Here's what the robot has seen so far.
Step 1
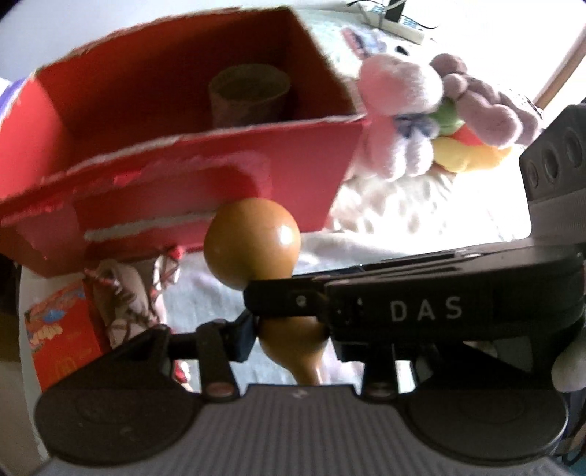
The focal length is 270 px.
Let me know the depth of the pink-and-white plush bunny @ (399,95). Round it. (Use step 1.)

7 inches.

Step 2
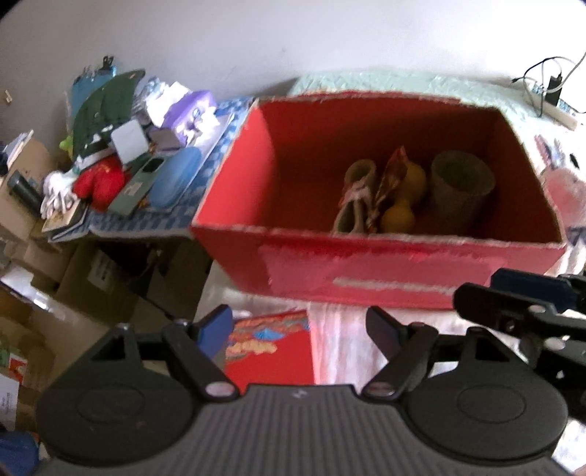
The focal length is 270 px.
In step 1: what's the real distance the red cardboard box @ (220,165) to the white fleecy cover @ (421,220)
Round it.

9 inches.

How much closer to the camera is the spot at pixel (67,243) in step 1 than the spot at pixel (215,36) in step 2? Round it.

15 inches.

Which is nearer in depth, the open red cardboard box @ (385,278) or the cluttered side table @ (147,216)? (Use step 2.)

The open red cardboard box.

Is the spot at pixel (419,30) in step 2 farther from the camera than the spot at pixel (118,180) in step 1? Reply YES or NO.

YES.

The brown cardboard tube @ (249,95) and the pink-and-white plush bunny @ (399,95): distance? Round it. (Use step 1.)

7 inches.

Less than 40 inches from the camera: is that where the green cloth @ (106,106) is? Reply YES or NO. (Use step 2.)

YES.

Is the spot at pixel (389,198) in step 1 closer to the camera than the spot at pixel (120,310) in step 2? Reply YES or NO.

YES.

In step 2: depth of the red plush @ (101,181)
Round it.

18 inches.

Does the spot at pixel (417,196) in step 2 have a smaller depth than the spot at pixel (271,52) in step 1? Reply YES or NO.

NO.

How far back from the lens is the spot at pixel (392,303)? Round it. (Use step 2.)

10 inches.

